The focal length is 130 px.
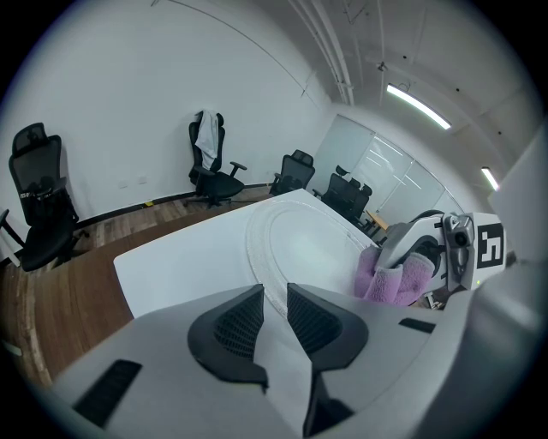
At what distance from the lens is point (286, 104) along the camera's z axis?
1701 millimetres

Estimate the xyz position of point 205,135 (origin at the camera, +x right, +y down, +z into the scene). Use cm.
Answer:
(-69.3, -88.9, 109.6)

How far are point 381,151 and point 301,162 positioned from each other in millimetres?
2285

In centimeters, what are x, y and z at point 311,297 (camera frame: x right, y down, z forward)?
(2.6, 5.1, 7.7)

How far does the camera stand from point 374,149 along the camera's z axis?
232.6 centimetres

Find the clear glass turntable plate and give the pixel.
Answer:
(308, 245)

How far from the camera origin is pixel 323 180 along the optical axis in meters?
3.20

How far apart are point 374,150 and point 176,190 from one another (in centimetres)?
397.4

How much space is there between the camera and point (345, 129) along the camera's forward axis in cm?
255.9

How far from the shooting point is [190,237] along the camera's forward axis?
0.13 m

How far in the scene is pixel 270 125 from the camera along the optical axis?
1.81 m

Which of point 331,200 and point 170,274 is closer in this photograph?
point 170,274

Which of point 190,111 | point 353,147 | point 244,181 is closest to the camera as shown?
point 190,111

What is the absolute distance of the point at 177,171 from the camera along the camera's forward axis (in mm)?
1314

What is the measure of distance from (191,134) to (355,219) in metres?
2.71

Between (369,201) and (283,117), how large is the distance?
8.611 feet

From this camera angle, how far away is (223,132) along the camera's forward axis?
53.05 inches

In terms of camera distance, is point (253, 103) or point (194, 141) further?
point (253, 103)
